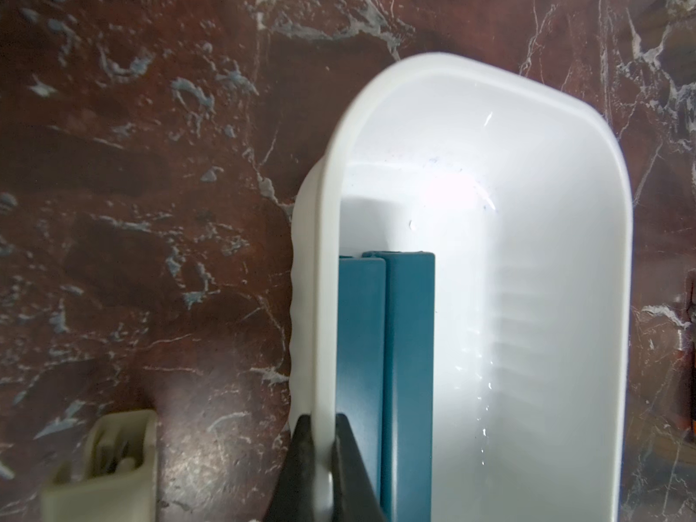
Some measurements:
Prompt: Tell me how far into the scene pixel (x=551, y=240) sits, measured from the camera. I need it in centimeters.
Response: It's about 17.7 cm away.

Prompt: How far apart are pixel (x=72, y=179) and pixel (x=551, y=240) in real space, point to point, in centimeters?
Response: Around 22.9 cm, point to point.

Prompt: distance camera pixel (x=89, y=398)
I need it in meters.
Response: Maybe 0.102 m.

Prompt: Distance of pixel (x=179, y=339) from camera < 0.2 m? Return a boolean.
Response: true

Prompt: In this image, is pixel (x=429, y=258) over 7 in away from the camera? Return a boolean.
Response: false

